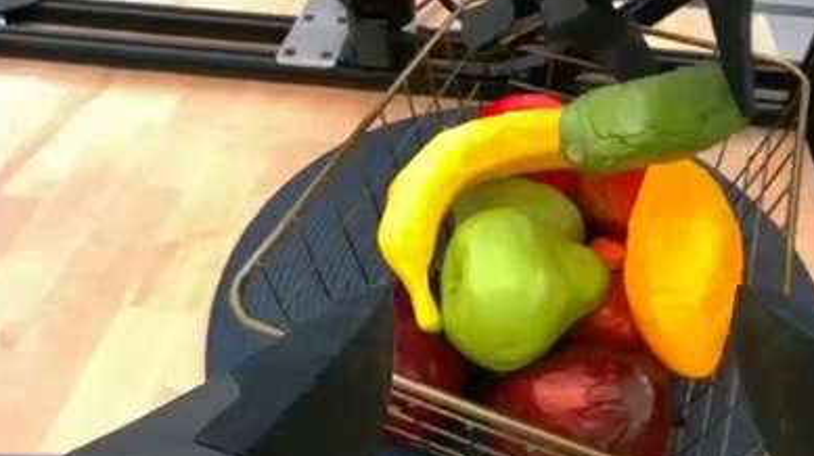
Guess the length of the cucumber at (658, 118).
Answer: ~7.8 cm.
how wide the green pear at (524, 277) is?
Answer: ~7.1 cm.
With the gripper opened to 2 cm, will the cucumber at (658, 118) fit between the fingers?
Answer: No.
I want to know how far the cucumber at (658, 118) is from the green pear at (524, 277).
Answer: ~9.1 cm.
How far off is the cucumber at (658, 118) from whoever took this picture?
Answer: ~29.4 cm.
